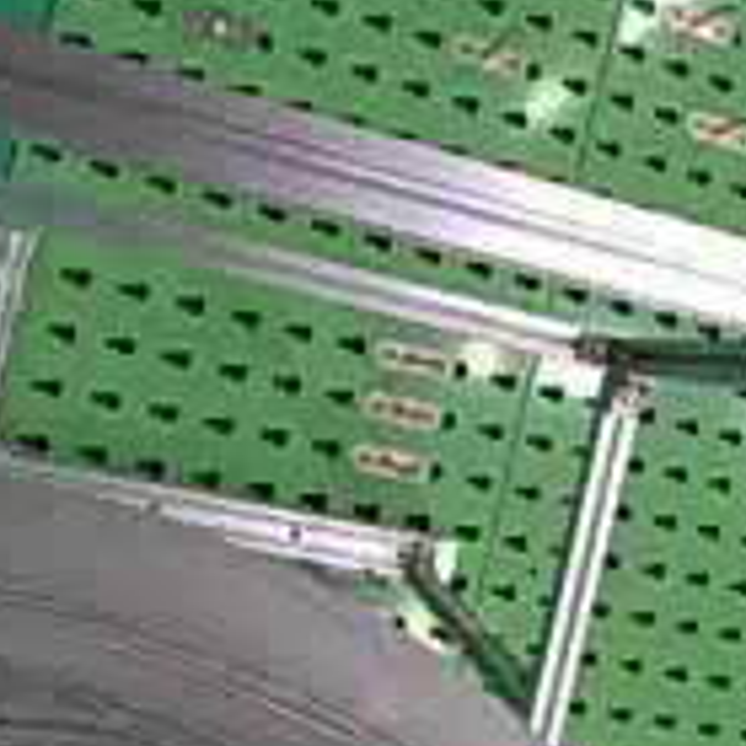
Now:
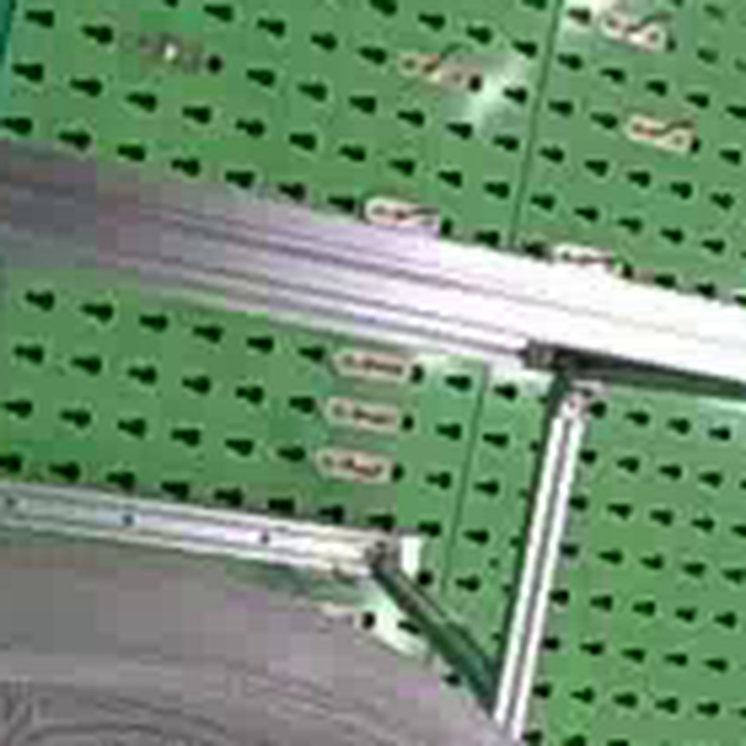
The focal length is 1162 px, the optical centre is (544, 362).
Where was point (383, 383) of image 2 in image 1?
[425, 379]
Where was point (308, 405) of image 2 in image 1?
[346, 398]
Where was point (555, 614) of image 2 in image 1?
[595, 628]
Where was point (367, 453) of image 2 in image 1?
[405, 451]
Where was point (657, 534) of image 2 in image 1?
[704, 549]
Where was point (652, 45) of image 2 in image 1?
[718, 39]
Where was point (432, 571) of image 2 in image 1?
[467, 577]
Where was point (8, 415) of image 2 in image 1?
[37, 394]
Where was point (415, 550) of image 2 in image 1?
[451, 554]
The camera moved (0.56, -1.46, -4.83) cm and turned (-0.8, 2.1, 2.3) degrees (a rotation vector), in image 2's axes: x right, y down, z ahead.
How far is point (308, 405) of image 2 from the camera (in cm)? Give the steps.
Match in image 1: (346, 398)
Lens distortion: small
Without the rotation = (346, 398) rotated by (0.8, -2.1, -2.3) degrees = (303, 391)
Disparity in y = 391 - 405 = -14 px
Pixels from centre = 391 - 362 = 29 px
Depth = (focal length * move down - pixels from centre * move ahead) / disparity = (1162 * (-1.46) - 29 * (-4.83)) / (-14) = (-1696.52 - (-140.07)) / (-14) = -1556.45 / (-14) = 111.2 cm
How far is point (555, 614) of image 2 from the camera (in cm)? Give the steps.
Match in image 1: (595, 628)
Lens distortion: small
Without the rotation = (595, 628) rotated by (0.8, -2.1, -2.3) degrees = (563, 609)
Disparity in x = 563 - 555 = 8 px, too small to triangulate
Depth by eye: about 121.8 cm
